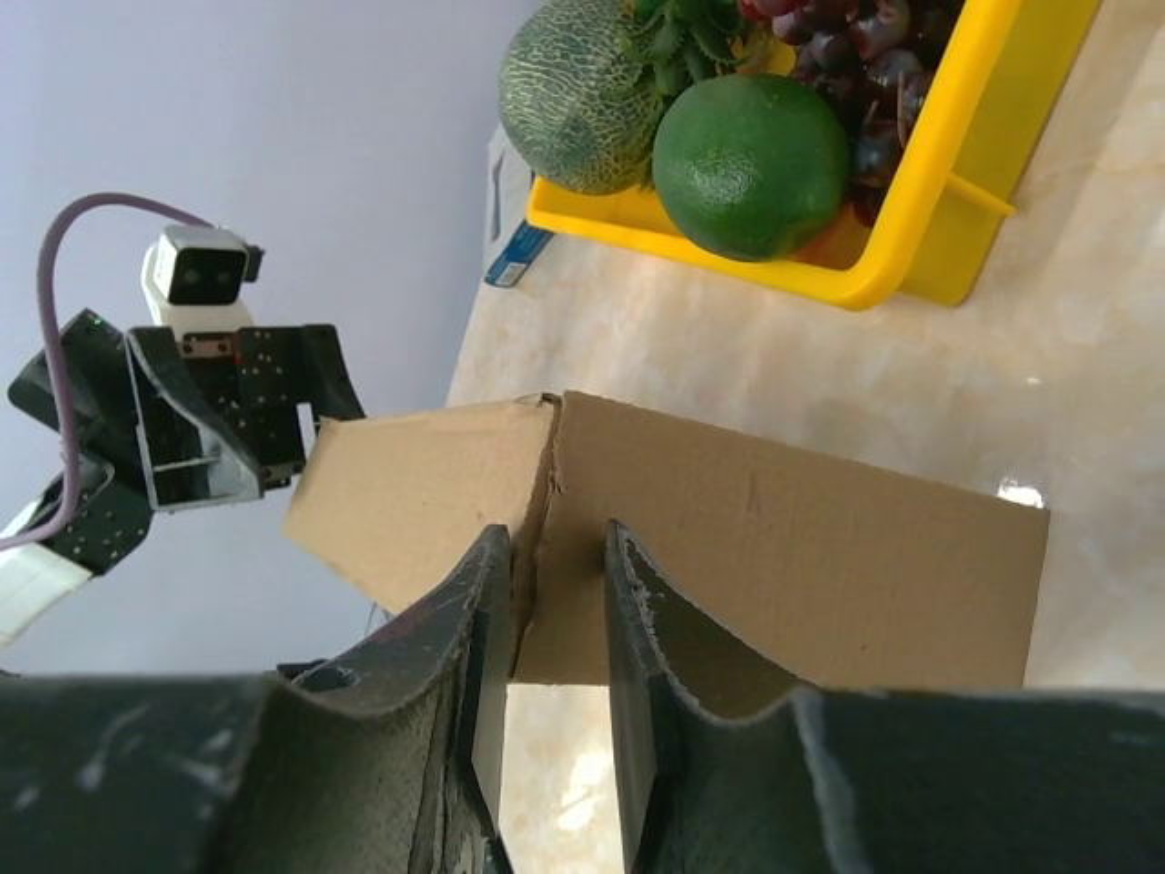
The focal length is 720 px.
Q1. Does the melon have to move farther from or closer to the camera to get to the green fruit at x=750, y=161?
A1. Closer.

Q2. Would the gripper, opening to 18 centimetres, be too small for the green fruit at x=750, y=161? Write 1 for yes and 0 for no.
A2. 0

